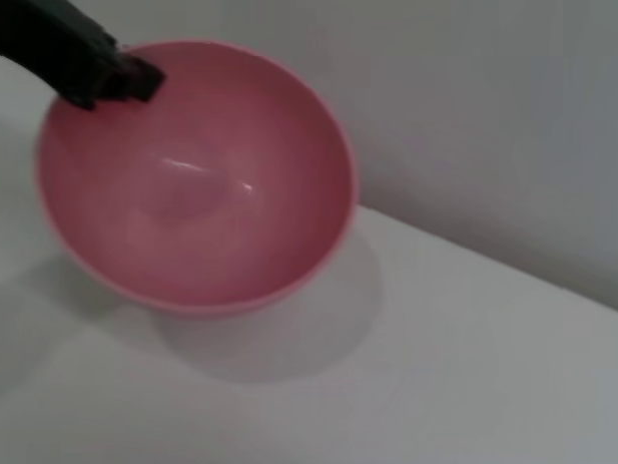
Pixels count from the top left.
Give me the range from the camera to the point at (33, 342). around 13.3 inches
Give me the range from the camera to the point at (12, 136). around 18.6 inches
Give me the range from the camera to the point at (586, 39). around 13.3 inches
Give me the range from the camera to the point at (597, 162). around 14.8 inches
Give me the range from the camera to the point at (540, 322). around 15.3 inches
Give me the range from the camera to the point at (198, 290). around 11.9 inches
